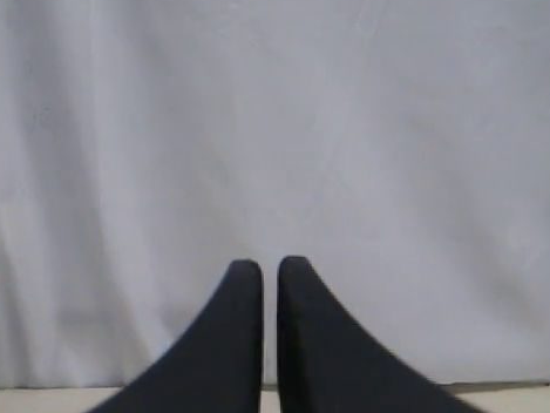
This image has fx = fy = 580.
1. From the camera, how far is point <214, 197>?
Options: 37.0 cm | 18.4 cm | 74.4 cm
74.4 cm
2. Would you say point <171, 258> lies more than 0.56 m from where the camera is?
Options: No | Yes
Yes
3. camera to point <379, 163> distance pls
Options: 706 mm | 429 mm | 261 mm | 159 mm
706 mm
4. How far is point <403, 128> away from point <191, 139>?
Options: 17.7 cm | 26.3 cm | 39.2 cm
26.3 cm
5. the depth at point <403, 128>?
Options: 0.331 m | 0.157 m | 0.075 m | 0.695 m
0.695 m
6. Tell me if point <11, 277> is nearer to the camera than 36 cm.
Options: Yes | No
No
